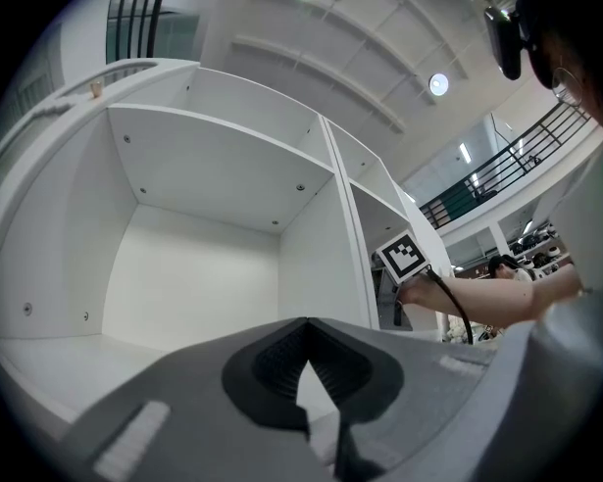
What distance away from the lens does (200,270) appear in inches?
10.93

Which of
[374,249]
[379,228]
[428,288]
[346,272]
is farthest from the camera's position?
[374,249]

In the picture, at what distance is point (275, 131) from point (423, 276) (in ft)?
1.804

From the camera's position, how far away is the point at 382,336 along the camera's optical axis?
0.067 m

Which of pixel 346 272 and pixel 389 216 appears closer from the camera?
pixel 346 272

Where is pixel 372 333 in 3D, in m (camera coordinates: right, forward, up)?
(0.041, 0.073, -0.054)

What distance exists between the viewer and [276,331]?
8.0 cm

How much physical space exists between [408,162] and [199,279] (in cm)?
479.6

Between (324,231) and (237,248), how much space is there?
0.220m

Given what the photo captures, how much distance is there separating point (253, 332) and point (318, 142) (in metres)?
0.385

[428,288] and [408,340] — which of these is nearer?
[408,340]

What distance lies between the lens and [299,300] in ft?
0.817

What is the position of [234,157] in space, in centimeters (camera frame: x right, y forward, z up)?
(-10.1, 19.7, 12.7)

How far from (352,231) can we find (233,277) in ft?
0.872

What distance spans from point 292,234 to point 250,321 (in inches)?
8.45

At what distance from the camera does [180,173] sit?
205 millimetres

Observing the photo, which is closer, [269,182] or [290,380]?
[290,380]

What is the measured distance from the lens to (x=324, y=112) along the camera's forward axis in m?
2.775

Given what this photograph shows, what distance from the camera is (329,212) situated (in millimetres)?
226

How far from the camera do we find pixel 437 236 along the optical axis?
1.537 m

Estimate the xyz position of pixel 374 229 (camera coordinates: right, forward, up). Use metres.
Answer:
(0.207, 0.396, 0.033)

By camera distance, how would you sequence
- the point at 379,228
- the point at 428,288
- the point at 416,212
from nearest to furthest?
the point at 428,288 → the point at 379,228 → the point at 416,212

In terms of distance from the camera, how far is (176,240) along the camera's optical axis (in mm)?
273
